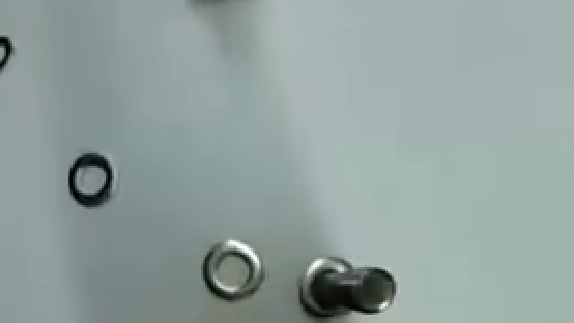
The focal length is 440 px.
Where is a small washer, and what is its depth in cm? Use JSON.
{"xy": [231, 249], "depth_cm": 14.1}
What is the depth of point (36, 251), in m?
0.143
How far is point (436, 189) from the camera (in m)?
0.144
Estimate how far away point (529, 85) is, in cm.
15.4
